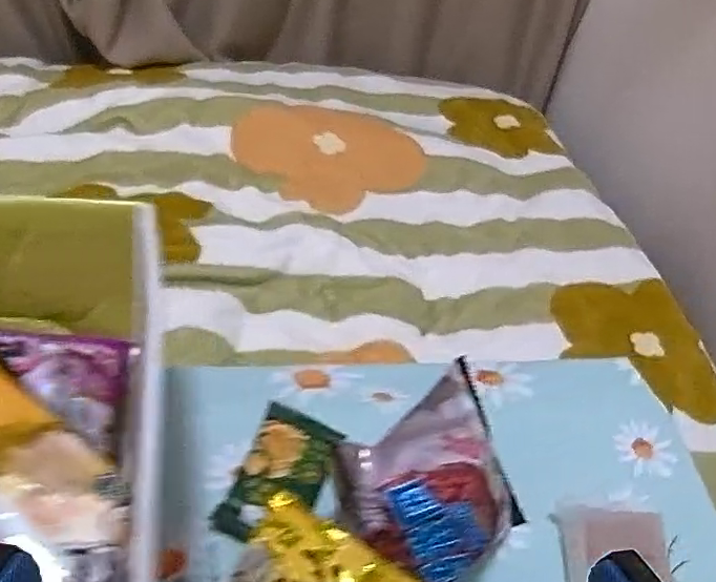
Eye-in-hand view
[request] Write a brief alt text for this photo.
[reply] Colorful packets and an open box by a floral striped quilt
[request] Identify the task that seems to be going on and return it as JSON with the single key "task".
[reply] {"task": "moving packets between the box and the light blue surface"}
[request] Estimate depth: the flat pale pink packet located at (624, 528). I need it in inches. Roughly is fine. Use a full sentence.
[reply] The z-distance from the camera to the flat pale pink packet located at (624, 528) is 14 inches.
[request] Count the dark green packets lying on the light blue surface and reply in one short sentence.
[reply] There is one dark green packet on the light blue surface.
